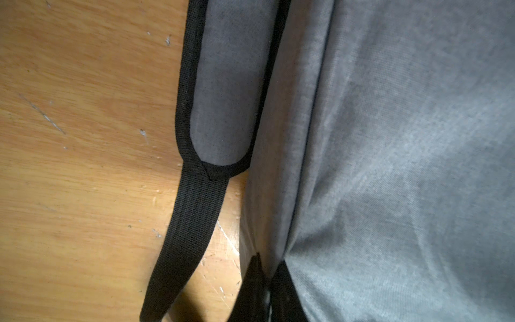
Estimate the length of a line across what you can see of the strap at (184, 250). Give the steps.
Physical size ≈ 3.1 cm
Edge pixels: (163, 244), (202, 256)
Apparent size = √((202 - 163)² + (256 - 244)²) = 41 px
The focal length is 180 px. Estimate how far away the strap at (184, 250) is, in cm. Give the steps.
Distance = focal length · physical size / apparent size = 180 · 3.1 / 41 = 13.6 cm
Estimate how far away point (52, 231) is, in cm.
12.8
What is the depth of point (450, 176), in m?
0.08
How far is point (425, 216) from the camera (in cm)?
8.6
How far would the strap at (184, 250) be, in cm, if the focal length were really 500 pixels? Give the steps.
Distance = focal length · physical size / apparent size = 500 · 3.1 / 41 = 37.8 cm
